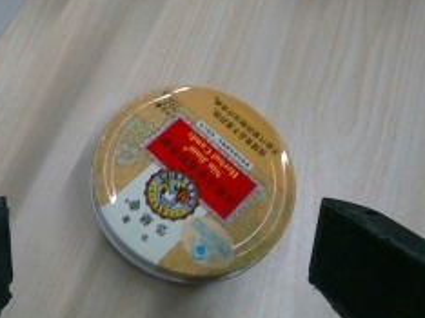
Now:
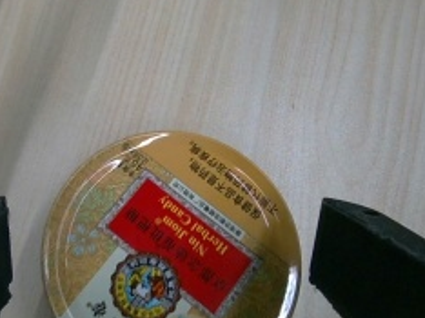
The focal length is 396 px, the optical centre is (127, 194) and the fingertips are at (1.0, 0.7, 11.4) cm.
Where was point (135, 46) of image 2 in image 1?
[174, 38]
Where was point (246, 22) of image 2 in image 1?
[262, 31]
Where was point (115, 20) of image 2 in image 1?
[159, 18]
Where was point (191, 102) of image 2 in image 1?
[215, 83]
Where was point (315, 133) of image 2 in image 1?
[312, 116]
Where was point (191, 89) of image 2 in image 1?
[215, 74]
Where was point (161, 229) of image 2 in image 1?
[187, 154]
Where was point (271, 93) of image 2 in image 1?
[280, 83]
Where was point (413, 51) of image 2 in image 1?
[395, 68]
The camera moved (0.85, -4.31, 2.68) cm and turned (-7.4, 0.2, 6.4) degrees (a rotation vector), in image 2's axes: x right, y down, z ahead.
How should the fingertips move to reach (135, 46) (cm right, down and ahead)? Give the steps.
Match in image 1: (174, 38)
Lens distortion: small
With the camera's turn undone = (174, 38) rotated by (7.4, -0.2, -6.4) degrees = (154, -29)
Shift in y = -29 - 46 = -75 px
Pixels from centre = -29 - 194 = -223 px
Depth = (focal length · move down - pixels from centre · move ahead) / shift = (396 · (-4.31) - (-223) · 2.68) / (-75) = (-1706.76 - (-597.64)) / (-75) = -1109.12 / (-75) = 14.8 cm
Right of the camera = (x - centre x) · depth / focal length = (135 - 127) · 14.8 / 396 = 0.3 cm
Down from the camera = (y - centre y) · depth / focal length = (46 - 194) · 14.8 / 396 = -5.5 cm
Offset = (right, down, depth) - fingertips = (0.3, -5.5, 14.8) - (1.0, 0.7, 11.4) = (-0.7, -6.2, 3.4) cm
Between the fingers? no
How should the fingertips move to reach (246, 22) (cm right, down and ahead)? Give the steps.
Match in image 1: (262, 31)
Lens distortion: small
With the camera's turn undone = (262, 31) rotated by (7.4, -0.2, -6.4) degrees = (246, -48)
Shift in y = -48 - 22 = -70 px
Pixels from centre = -48 - 194 = -242 px
Depth = (focal length · move down - pixels from centre · move ahead) / shift = (396 · (-4.31) - (-242) · 2.68) / (-70) = (-1706.76 - (-648.56)) / (-70) = -1058.2 / (-70) = 15.1 cm
Right of the camera = (x - centre x) · depth / focal length = (246 - 127) · 15.1 / 396 = 4.5 cm
Down from the camera = (y - centre y) · depth / focal length = (22 - 194) · 15.1 / 396 = -6.6 cm
Offset = (right, down, depth) - fingertips = (4.5, -6.6, 15.1) - (1.0, 0.7, 11.4) = (3.5, -7.3, 3.7) cm
Between the fingers? no
